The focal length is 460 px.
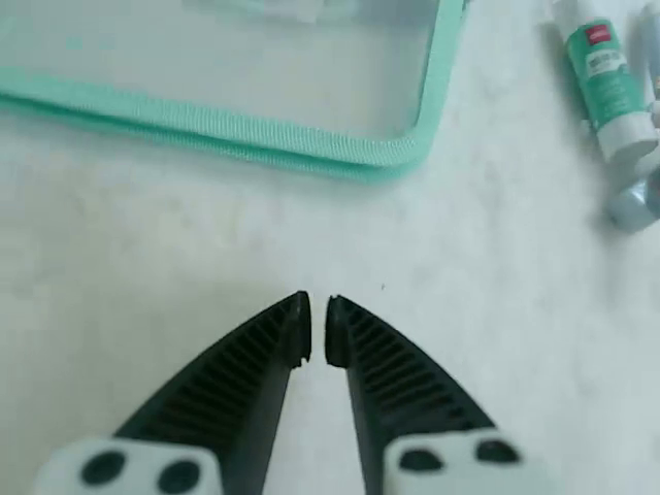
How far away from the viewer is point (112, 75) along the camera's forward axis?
20.2 centimetres

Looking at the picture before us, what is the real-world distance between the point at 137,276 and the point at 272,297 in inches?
1.98

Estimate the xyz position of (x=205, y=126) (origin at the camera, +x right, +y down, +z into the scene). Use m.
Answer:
(-0.052, -0.047, 0.182)

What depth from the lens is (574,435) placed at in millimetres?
165

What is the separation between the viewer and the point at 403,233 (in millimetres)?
187

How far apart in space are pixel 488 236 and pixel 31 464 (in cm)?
17.9

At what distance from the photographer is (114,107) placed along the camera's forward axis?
0.182 meters

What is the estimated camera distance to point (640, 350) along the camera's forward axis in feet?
0.583

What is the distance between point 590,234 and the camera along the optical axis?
0.630 feet

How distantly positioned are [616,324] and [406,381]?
0.402ft

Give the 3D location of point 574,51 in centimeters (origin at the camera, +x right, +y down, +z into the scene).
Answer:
(10.7, -9.0, 21.3)

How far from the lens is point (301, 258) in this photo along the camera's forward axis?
18.0 cm

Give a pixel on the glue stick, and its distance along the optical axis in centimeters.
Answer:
[603, 81], 20.0 centimeters

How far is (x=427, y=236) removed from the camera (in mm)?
187

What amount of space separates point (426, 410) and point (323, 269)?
0.095 m
